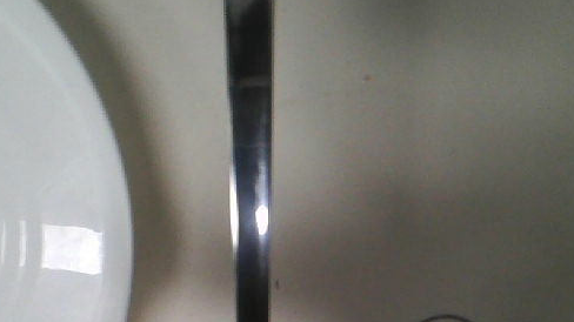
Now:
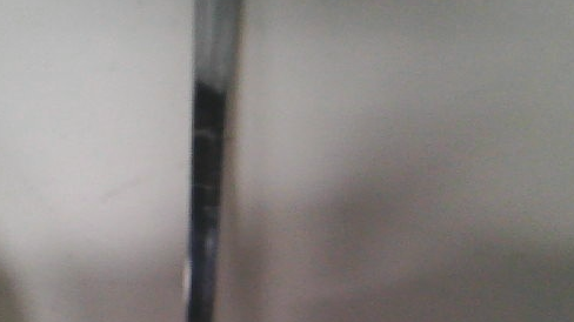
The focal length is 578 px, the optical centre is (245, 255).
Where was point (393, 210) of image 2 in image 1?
[508, 156]
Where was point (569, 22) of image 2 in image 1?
out of view
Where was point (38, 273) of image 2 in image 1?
[198, 171]
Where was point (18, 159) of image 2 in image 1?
[201, 73]
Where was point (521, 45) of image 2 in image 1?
out of view
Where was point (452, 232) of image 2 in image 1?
[557, 182]
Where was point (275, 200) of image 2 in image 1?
[406, 134]
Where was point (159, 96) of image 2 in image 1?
[325, 34]
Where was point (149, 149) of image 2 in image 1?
[308, 78]
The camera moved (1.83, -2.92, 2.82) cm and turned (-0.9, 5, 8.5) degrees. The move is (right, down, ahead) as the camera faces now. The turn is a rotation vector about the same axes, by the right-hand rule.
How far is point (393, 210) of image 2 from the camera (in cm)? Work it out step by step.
Match in image 1: (508, 156)
Lens distortion: small
With the camera's turn undone = (508, 156) rotated by (0.9, -5, -8.5) degrees = (433, 117)
Parallax in y = 117 - 210 = -93 px
Pixels from centre = 117 - 255 = -138 px
Depth = (focal length * move down - pixels from centre * move ahead) / parallax = (578 * (-2.92) - (-138) * 2.82) / (-93) = (-1687.76 - (-389.16)) / (-93) = -1298.6 / (-93) = 14.0 cm
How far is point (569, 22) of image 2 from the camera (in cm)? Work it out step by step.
Match in image 1: out of view, so can't triangulate
Depth by eye ≈ 12.9 cm
